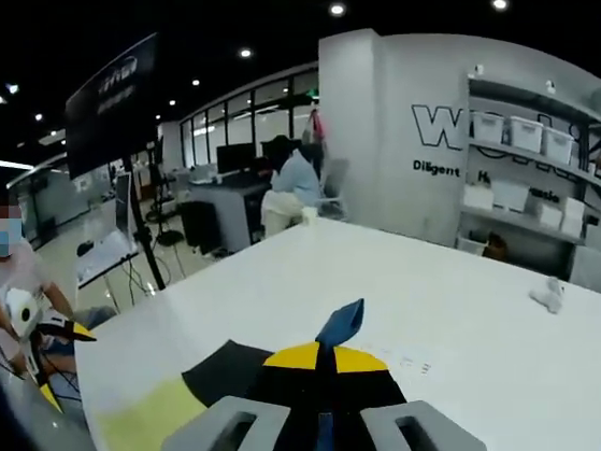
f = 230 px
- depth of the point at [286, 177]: 6.8ft
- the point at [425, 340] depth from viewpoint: 1.3ft
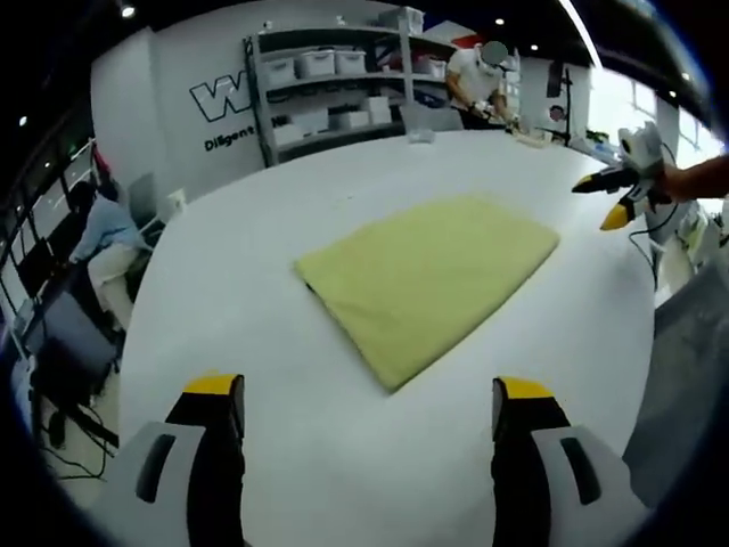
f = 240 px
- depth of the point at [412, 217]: 1.3ft
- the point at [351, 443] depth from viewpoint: 0.5ft
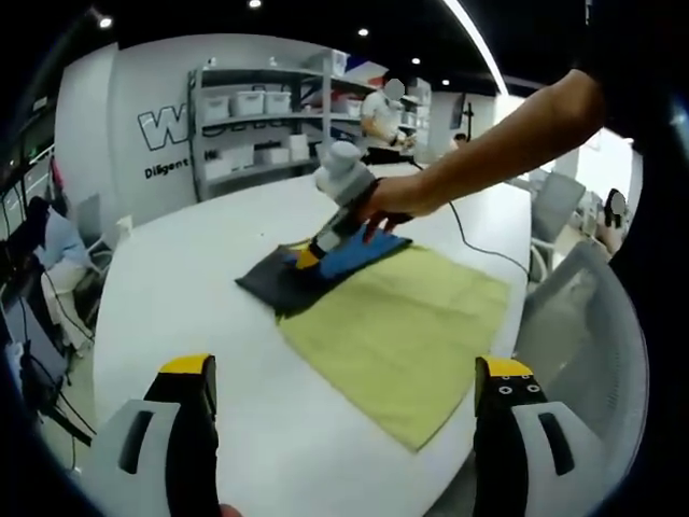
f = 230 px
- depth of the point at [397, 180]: 1.0ft
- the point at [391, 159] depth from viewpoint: 6.1ft
